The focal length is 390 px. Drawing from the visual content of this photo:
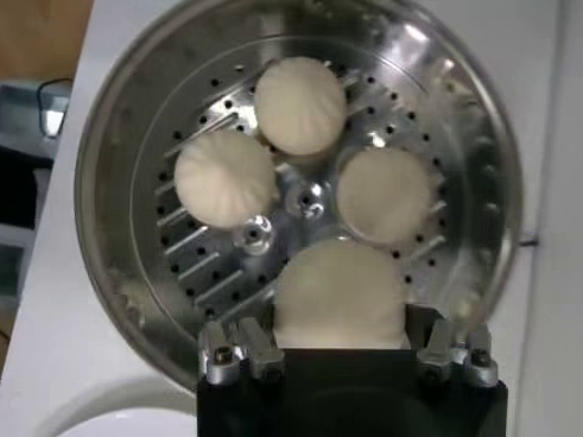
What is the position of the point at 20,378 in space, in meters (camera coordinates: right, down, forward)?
(-0.301, 0.178, 0.454)

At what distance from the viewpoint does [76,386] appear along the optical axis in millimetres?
453

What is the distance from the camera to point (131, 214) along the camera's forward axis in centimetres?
31.9

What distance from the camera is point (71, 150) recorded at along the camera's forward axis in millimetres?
480

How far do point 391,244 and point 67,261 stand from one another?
37.3 centimetres

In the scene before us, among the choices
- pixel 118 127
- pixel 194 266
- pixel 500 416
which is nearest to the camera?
pixel 500 416

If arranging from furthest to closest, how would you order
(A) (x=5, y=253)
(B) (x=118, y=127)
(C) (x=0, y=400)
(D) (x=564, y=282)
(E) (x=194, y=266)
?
(A) (x=5, y=253), (C) (x=0, y=400), (D) (x=564, y=282), (E) (x=194, y=266), (B) (x=118, y=127)

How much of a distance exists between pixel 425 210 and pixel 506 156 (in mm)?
68

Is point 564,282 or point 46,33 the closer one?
point 564,282

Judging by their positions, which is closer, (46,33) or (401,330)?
(401,330)

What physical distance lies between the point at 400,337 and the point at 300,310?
0.061 metres

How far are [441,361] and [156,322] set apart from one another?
0.697ft

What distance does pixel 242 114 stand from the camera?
0.338m

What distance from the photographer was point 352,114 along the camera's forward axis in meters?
0.334

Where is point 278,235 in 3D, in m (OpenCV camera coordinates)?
(-0.010, 0.014, 0.326)

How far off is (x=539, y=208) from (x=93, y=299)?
55.7 centimetres

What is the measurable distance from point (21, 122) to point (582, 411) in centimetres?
130.5

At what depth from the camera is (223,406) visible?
0.438ft

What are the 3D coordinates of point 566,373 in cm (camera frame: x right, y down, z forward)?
(29.2, 16.4, 38.8)

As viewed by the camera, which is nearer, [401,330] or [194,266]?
[401,330]

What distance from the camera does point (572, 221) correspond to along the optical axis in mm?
421

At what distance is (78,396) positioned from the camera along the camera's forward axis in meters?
0.452

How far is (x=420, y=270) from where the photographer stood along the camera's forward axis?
12.51 inches
